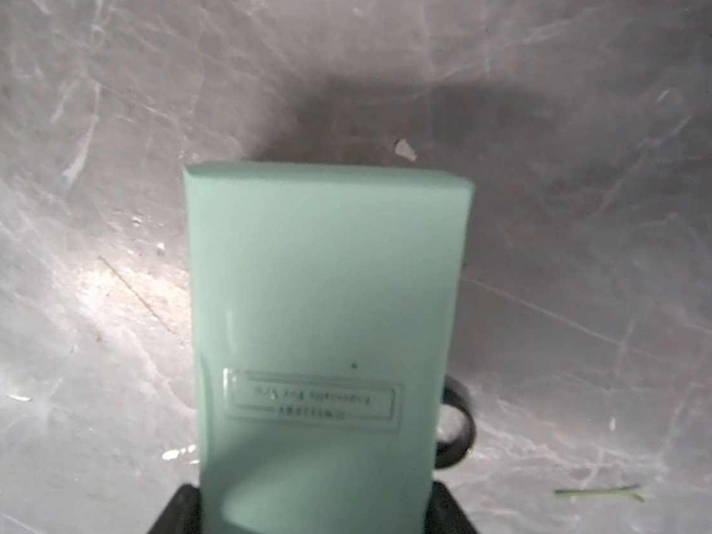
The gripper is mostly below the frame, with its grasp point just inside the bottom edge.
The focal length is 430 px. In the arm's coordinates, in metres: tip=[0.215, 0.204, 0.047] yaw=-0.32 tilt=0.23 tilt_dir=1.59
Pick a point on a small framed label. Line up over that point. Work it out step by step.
Small framed label: pixel (313, 404)
Where the gripper would land: (299, 510)
Offset right in the image ~ 0.003 m
Offset up in the image ~ 0.027 m
Image right, in the arm's axes = (cos(yaw), sin(yaw)) = (cos(-0.32), sin(-0.32)) = (0.949, -0.315)
Image up, in the arm's axes = (-sin(yaw), cos(yaw)) = (0.315, 0.949)
Move = offset right * image right + offset up * image up = 0.003 * (0.949, -0.315) + 0.027 * (0.315, 0.949) = (0.011, 0.025) m
Target = tip + move = (0.215, 0.204) + (0.011, 0.025) = (0.226, 0.229) m
Distance to move = sqrt(0.011**2 + 0.025**2) = 0.027 m
Lined up before the move (within 0.02 m)? 0.027 >= 0.02, so no
